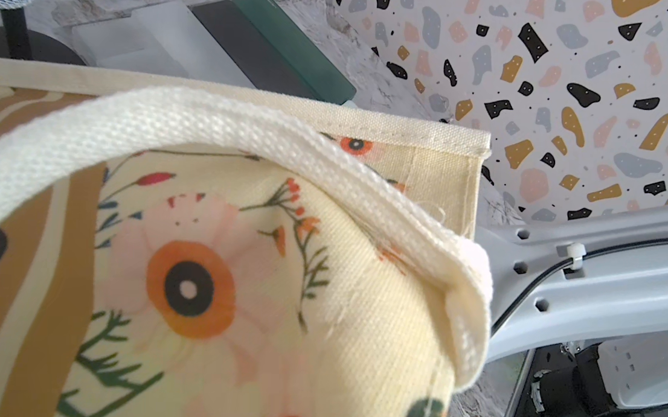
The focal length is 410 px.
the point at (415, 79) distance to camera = 76.4 centimetres
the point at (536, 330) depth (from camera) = 17.8 centimetres
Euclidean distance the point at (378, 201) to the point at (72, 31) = 49.7 centimetres
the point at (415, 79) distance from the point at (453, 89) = 7.2 centimetres
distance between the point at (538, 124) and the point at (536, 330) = 59.9 centimetres
